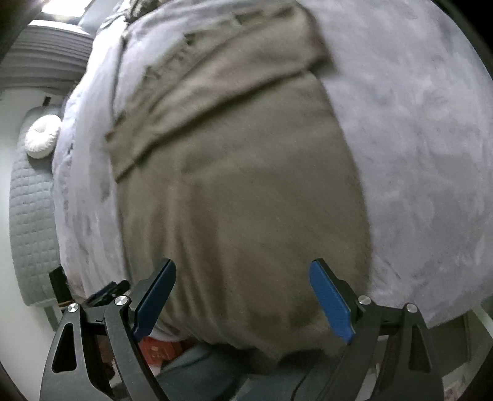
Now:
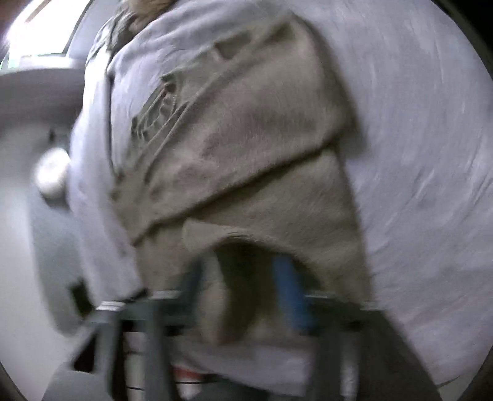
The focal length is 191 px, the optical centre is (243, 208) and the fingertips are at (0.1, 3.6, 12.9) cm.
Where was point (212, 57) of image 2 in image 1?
[231, 24]
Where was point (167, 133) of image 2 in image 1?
[181, 71]
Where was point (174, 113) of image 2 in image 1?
[190, 58]
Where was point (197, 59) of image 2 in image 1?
[218, 24]
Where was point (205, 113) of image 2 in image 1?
[218, 54]
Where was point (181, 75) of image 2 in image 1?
[202, 34]
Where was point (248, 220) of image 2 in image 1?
[243, 119]
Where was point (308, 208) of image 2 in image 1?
[293, 106]
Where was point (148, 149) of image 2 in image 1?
[158, 88]
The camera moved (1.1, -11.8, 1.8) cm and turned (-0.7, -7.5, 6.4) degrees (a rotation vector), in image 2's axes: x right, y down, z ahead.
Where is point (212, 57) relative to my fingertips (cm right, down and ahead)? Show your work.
In image 1: (231, 24)
Lens distortion: too large to triangulate
Depth by eye ~ 18.6 cm
Right of the camera ~ -4.0 cm
Down from the camera ~ -19.5 cm
From the fingertips = (right, down, depth) - fingertips = (-4.0, -19.5, 18.6) - (0.1, 3.6, 12.9) = (-4.1, -23.1, 5.7) cm
Between the fingers? no
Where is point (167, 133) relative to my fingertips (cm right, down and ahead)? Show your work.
In image 1: (181, 71)
Lens distortion: too large to triangulate
Depth by eye ~ 25.3 cm
Right of the camera ~ -11.3 cm
Down from the camera ~ -11.3 cm
From the fingertips = (right, down, depth) - fingertips = (-11.3, -11.3, 25.3) - (0.1, 3.6, 12.9) = (-11.4, -14.9, 12.4) cm
Between the fingers? no
